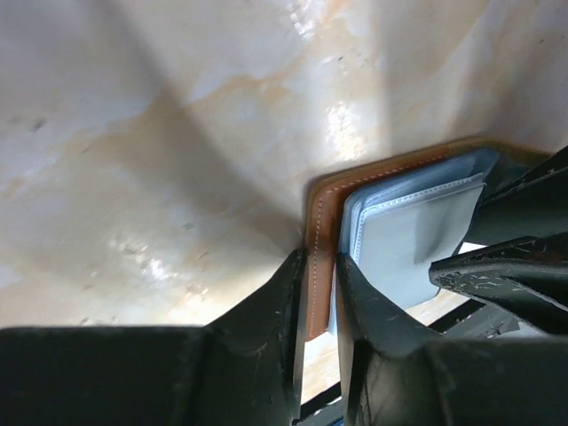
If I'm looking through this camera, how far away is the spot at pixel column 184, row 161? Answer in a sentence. It's 4.0 inches away.
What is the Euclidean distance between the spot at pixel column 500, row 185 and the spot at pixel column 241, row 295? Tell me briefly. Straight line: 4.6 inches.
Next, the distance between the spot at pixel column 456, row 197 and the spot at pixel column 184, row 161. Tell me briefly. Best guess: 4.1 inches.
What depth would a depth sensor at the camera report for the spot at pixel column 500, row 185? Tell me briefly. Estimated at 6.0 inches.
